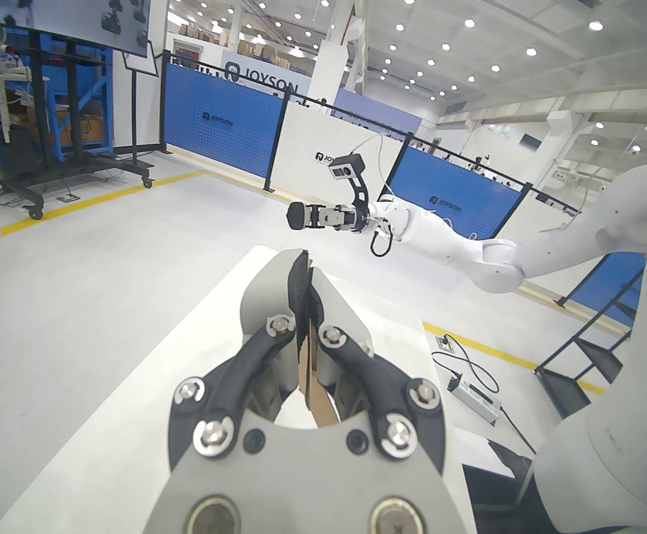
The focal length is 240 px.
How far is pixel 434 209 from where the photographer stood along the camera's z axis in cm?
289.3

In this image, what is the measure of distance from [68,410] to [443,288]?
2774mm

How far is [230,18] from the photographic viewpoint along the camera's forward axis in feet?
12.128

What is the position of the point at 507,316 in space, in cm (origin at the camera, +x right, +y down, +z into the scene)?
(199.0, 45.3, 234.2)

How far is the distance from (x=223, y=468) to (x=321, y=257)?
213.7 cm

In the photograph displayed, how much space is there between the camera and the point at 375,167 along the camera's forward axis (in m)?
2.792

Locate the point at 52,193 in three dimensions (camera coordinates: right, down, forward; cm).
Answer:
(-193.7, -58.1, 168.0)

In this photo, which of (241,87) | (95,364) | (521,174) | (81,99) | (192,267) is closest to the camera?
(95,364)

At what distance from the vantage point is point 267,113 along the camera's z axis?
2.760 meters

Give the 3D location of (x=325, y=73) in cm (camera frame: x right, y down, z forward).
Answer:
(26.9, -323.1, 383.2)

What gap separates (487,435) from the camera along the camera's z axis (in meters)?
1.185

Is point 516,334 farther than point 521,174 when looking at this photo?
No

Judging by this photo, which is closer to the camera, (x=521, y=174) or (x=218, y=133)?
(x=218, y=133)

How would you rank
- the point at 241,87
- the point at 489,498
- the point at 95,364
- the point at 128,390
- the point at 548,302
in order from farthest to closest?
the point at 548,302, the point at 241,87, the point at 95,364, the point at 489,498, the point at 128,390

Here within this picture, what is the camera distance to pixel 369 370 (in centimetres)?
7.4

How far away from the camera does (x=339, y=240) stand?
261.5cm

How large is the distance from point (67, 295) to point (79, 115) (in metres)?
1.583

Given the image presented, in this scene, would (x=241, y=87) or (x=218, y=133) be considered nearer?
(x=241, y=87)

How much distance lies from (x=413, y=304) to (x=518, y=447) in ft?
3.619

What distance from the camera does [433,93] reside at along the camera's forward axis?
553.8cm

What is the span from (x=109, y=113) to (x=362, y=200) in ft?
10.041

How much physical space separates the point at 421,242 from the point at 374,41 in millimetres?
6835

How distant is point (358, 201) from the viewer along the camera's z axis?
1.702 feet
